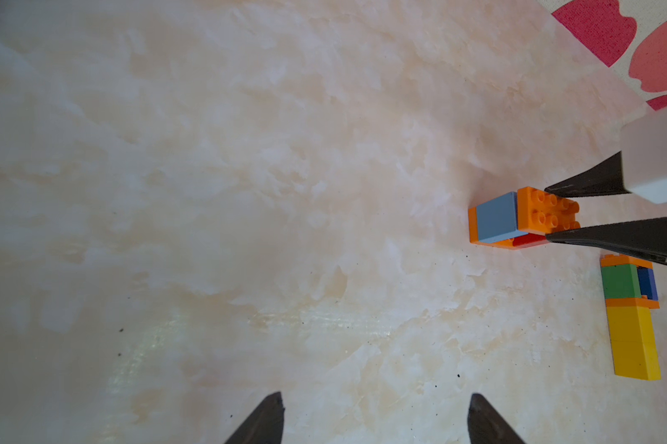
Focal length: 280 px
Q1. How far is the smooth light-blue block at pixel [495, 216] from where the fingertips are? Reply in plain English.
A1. The straight-line distance between the gripper tips and the smooth light-blue block at pixel [495, 216] is 0.190 meters.

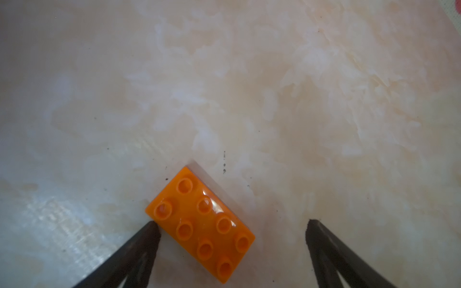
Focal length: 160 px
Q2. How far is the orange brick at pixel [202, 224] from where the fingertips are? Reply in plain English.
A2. The straight-line distance between the gripper tips and the orange brick at pixel [202, 224] is 0.018 meters.

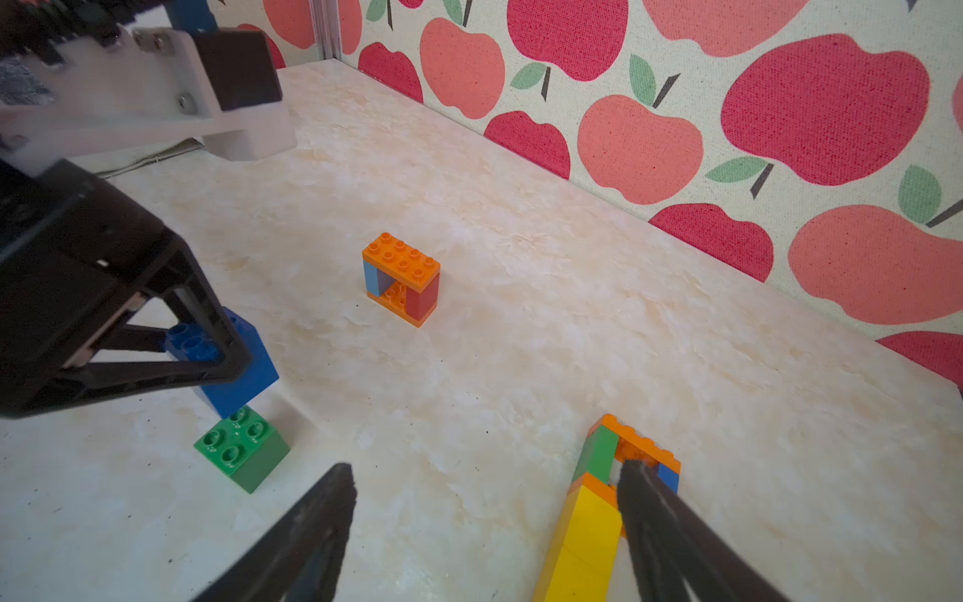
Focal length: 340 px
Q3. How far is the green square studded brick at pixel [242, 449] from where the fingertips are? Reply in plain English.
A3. The straight-line distance between the gripper tips and the green square studded brick at pixel [242, 449] is 0.184 meters.

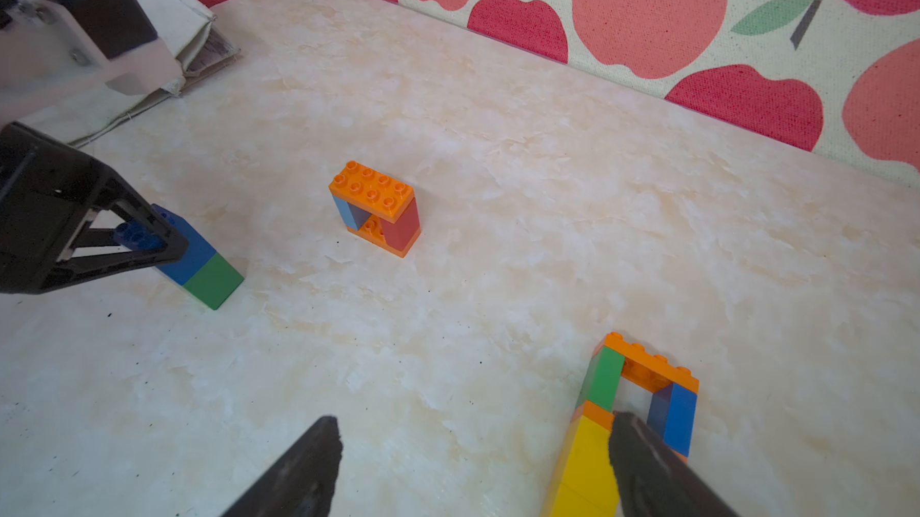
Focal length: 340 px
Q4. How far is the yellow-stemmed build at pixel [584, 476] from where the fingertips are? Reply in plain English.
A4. The straight-line distance between the gripper tips and the yellow-stemmed build at pixel [584, 476] is 0.151 meters.

